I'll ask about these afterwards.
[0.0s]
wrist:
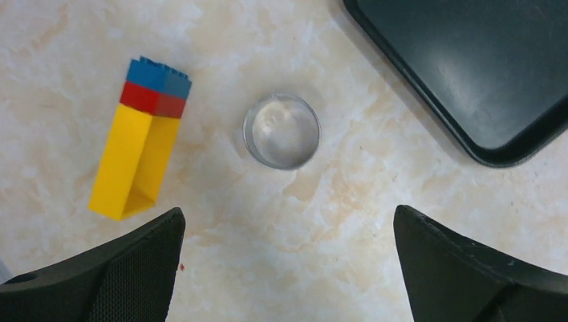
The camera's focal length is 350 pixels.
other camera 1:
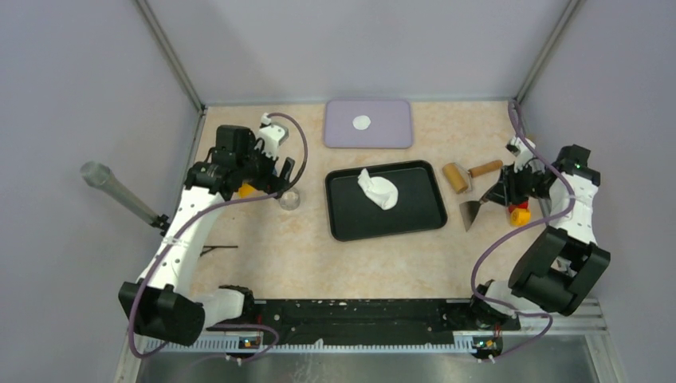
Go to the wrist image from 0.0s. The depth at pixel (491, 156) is 31.9 cm.
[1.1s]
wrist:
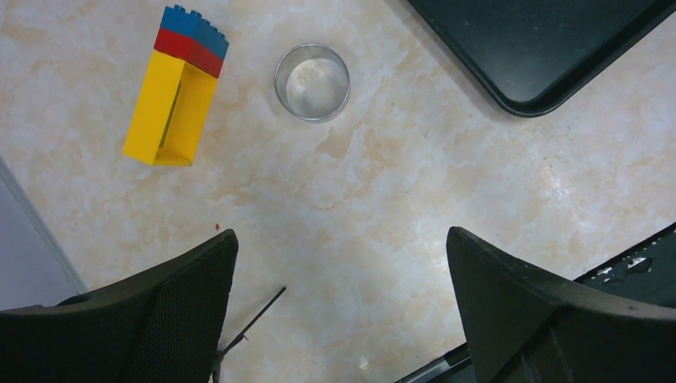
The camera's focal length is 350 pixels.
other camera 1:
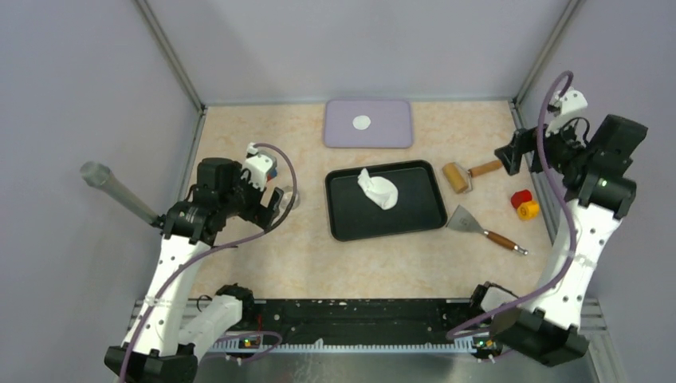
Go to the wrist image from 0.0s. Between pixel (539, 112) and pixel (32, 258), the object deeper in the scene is pixel (32, 258).
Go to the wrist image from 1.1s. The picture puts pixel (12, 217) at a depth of 40.2 cm.
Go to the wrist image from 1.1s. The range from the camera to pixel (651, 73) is 31.5 cm.
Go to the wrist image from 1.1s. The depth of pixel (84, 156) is 38.4 cm.
